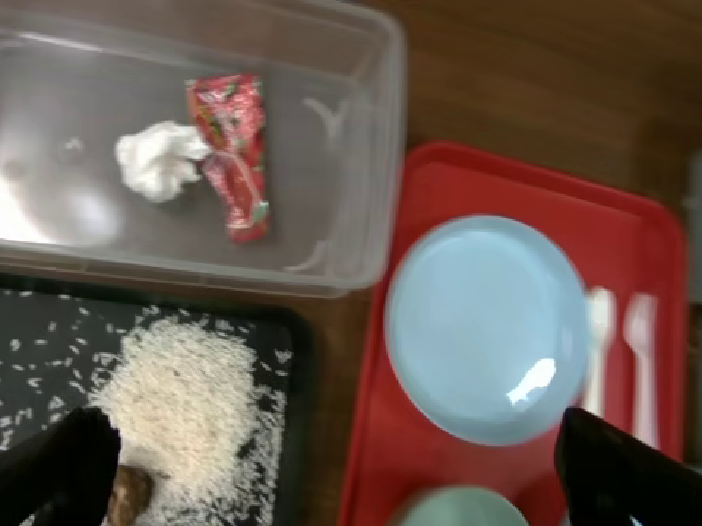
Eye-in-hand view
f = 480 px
### Along its longest axis, how long is the red wrapper?
about 12.8 centimeters

### The red wrapper less wide than 2.2 centimeters?
no

### What's the range from the camera to the light-blue plate at column 487, row 326?
about 40.0 centimeters

